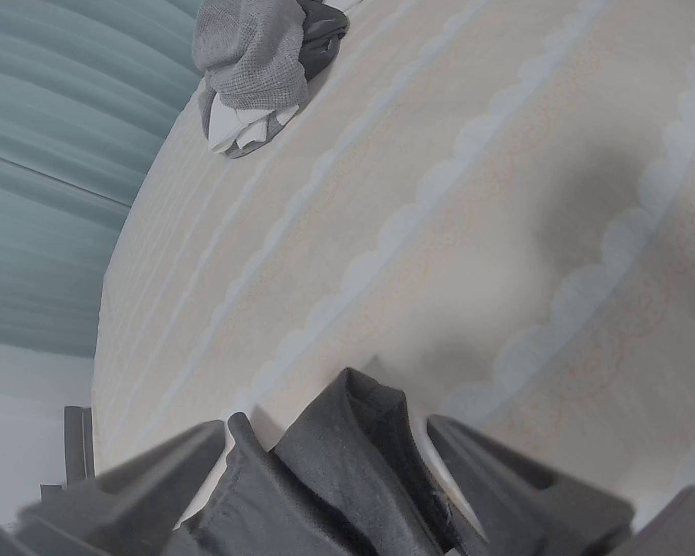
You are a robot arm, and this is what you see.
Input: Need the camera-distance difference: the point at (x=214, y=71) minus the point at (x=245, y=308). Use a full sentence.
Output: The front-to-back separation from the point at (x=245, y=308) back to the point at (x=214, y=71) is 52 millimeters.
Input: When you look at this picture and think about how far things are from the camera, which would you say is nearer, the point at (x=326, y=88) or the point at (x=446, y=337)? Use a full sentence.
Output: Of the point at (x=326, y=88) and the point at (x=446, y=337), the camera is closer to the point at (x=446, y=337).
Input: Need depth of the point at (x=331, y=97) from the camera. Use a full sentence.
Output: The point at (x=331, y=97) appears at a camera distance of 190 millimeters.
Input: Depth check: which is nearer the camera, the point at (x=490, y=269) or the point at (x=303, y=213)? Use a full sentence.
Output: In this photo, of the point at (x=490, y=269) and the point at (x=303, y=213), the one closer to the camera is the point at (x=490, y=269).
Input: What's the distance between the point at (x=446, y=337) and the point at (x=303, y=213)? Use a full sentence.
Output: From the point at (x=446, y=337) to the point at (x=303, y=213) it is 117 millimeters.
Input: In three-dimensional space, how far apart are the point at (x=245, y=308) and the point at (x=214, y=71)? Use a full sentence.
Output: A straight line from the point at (x=245, y=308) to the point at (x=214, y=71) would be 273 millimeters long.
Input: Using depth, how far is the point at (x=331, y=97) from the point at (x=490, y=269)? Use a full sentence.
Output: The point at (x=331, y=97) and the point at (x=490, y=269) are 184 millimeters apart.
